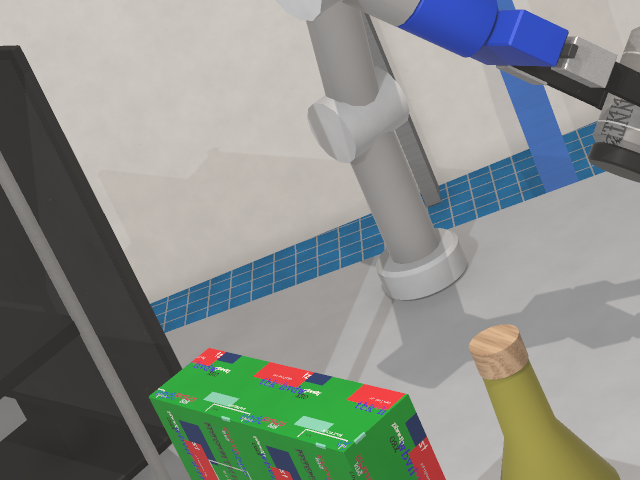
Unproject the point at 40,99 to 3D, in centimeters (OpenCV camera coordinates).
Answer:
(-21.1, -10.6, 130.9)

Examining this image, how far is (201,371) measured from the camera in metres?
1.07

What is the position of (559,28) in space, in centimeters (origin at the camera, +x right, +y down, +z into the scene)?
(17.3, -15.3, 124.8)

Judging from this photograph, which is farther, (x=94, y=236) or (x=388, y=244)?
(x=388, y=244)

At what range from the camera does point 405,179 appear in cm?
168.8

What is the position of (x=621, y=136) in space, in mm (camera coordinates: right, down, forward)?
(229, -79, 1315)

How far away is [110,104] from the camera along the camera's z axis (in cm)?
357.8

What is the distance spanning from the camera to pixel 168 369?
1414 mm

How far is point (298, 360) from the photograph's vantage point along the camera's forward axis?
1708 millimetres

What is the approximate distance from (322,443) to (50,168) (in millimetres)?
491

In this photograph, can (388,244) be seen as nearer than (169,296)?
Yes

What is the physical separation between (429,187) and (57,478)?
2.04m

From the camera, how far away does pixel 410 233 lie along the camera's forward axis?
170.3cm

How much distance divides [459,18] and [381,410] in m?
0.40

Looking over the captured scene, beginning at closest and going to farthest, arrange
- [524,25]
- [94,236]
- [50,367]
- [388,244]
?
[524,25] → [94,236] → [50,367] → [388,244]

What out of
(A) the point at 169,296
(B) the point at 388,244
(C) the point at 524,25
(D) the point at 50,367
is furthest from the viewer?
(A) the point at 169,296

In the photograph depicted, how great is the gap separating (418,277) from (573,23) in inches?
78.95

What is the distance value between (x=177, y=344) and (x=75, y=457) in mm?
208

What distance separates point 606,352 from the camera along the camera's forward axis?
150.2 centimetres

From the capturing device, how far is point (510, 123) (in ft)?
12.06

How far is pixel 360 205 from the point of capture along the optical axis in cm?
372.1

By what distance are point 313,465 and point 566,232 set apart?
0.81 m
